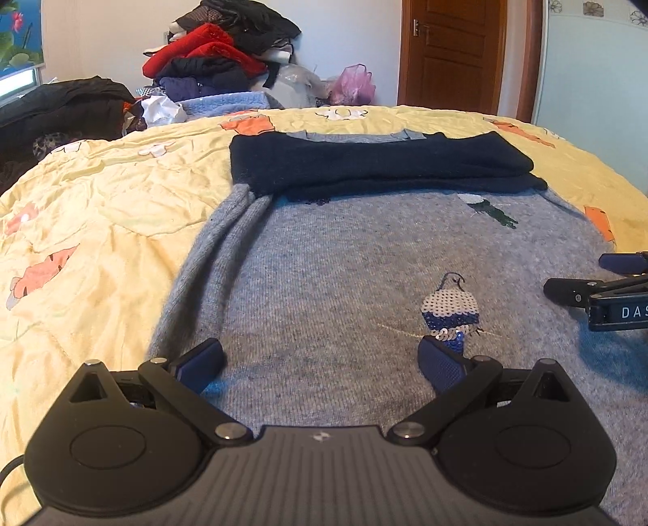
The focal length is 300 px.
the spot at pixel (202, 304) depth: 0.16 m.
greater camera distance (the spot at pixel (478, 293), the spot at pixel (506, 410)): The spot at pixel (478, 293).
est. distance the spot at pixel (540, 251) to the spot at pixel (443, 86): 2.34 m.
closer: the spot at pixel (540, 251) or the spot at pixel (371, 291): The spot at pixel (371, 291).
the spot at pixel (86, 305) range from camera: 0.16 m.
camera depth of the spot at pixel (443, 86): 1.91 m.
